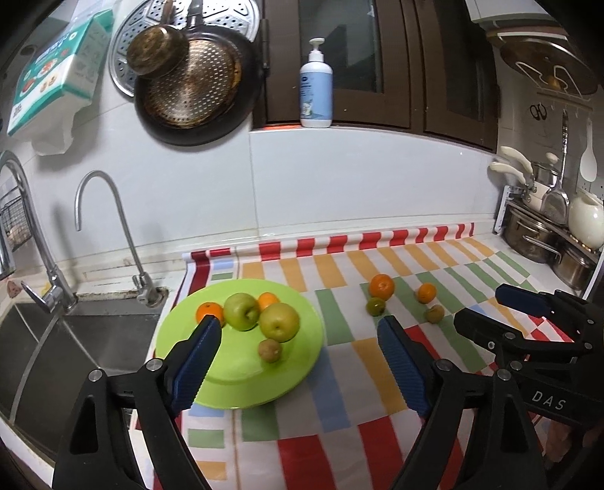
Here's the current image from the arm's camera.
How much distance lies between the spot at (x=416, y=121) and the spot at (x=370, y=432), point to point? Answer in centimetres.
From the spot at (x=416, y=121) to the spot at (x=370, y=432) it is 61.4 cm.

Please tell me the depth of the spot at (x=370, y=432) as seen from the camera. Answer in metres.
From where the picture was taken, the spot at (x=370, y=432) is about 0.172 m away.

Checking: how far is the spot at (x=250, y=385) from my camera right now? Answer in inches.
In camera coordinates, the spot at (x=250, y=385) has a depth of 8.5 in.

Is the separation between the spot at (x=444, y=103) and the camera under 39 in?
Yes

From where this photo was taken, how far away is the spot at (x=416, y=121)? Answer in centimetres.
The estimated depth of the spot at (x=416, y=121) from the camera is 44.6 cm.

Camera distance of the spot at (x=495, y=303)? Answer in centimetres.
The estimated depth of the spot at (x=495, y=303) from the camera is 30.5 cm.

